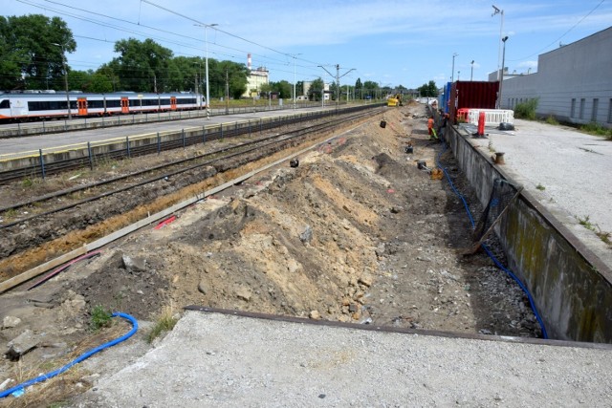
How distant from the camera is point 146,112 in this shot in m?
63.2

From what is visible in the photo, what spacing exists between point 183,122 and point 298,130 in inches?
530

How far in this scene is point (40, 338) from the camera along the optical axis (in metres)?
6.22

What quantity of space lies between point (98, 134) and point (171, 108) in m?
36.5

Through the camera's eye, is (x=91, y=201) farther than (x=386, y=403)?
Yes

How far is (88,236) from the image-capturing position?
13.6m

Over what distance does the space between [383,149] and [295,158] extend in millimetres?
5667

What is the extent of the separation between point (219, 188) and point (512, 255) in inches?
480

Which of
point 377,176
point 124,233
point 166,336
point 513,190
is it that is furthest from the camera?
point 377,176

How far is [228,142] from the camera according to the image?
3045cm

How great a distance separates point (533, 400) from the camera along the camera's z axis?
14.1 ft

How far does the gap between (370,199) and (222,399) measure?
12.2m

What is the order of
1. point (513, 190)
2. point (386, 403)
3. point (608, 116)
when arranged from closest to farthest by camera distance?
point (386, 403), point (513, 190), point (608, 116)

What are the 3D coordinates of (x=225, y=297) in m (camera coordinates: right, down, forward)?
(-1.30, 1.51, 7.75)

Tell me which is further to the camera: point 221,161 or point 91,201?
point 221,161

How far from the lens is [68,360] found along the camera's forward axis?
5.41 m

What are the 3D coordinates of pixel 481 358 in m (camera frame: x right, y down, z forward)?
(1.83, 1.62, 5.00)

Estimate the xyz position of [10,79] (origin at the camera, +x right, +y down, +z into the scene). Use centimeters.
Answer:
(-4467, -1882, 7262)

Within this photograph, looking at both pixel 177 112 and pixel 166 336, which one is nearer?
pixel 166 336

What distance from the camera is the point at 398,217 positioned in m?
15.2

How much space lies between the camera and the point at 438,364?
4.93 meters

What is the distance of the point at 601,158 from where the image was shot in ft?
55.8

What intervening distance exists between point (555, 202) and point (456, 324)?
12.9 feet
